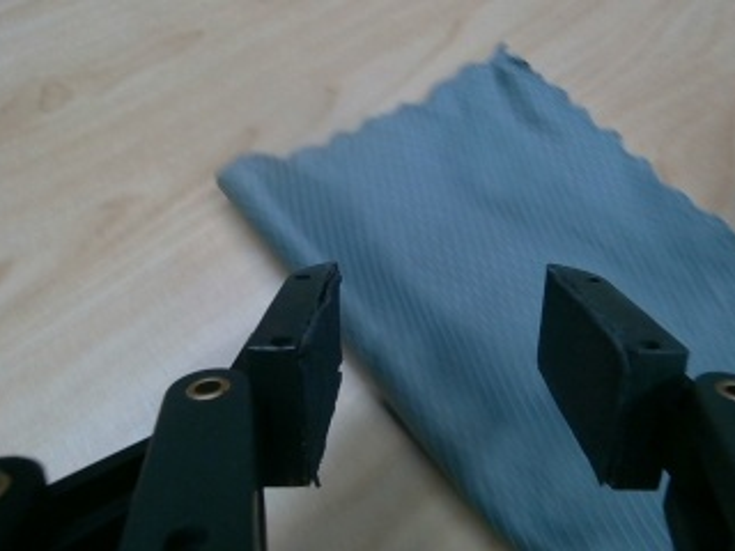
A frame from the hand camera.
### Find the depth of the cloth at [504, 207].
15.7 cm.

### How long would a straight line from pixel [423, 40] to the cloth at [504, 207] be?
8.5 cm.

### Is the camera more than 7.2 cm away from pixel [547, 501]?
Yep.

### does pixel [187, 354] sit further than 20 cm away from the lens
Nope.

